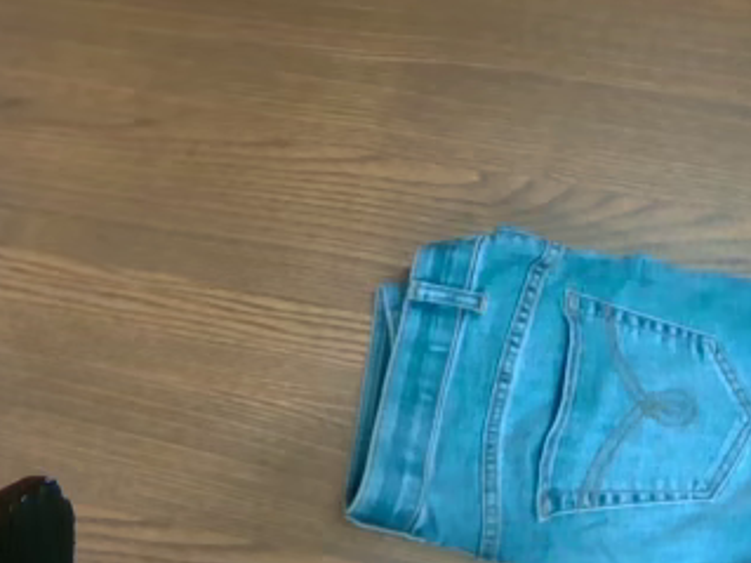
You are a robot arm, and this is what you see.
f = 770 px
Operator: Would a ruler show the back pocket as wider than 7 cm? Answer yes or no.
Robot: yes
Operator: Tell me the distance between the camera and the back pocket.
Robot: 49.9 cm
